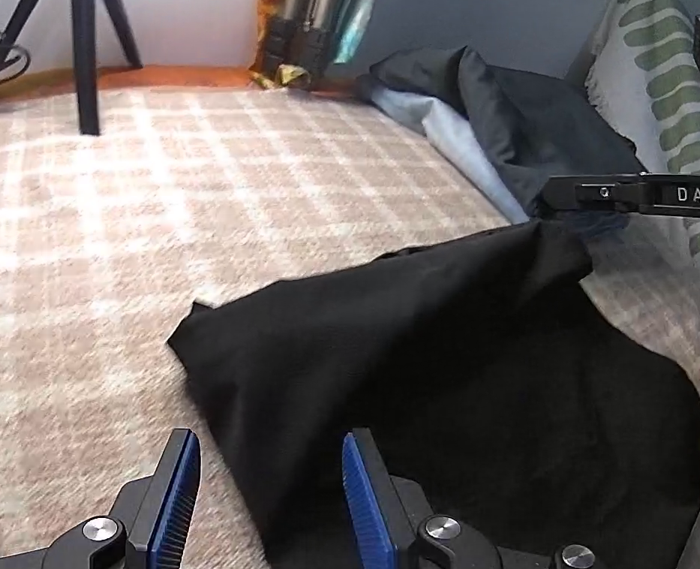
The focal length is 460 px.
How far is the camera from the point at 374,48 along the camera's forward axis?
1.629 ft

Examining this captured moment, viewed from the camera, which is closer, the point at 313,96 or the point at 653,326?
the point at 653,326

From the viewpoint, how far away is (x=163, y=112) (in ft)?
1.022

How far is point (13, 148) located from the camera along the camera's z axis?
231mm

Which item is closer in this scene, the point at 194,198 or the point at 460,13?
the point at 194,198

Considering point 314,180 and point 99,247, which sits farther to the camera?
point 314,180

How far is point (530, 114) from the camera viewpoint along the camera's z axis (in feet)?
1.361

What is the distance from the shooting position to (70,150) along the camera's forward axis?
0.806ft

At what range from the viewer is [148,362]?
0.164 m

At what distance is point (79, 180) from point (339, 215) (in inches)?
6.08

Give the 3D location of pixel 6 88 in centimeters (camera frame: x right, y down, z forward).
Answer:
(-27.2, -17.3, 28.4)

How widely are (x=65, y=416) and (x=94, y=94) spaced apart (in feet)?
0.752

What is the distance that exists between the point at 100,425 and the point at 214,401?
0.042 meters

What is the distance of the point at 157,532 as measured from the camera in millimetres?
72

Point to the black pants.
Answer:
[446,380]

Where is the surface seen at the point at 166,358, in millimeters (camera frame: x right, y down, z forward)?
(-70, 28, 169)

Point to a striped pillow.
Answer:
[664,79]

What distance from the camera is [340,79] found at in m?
0.466

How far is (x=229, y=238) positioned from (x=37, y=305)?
102mm
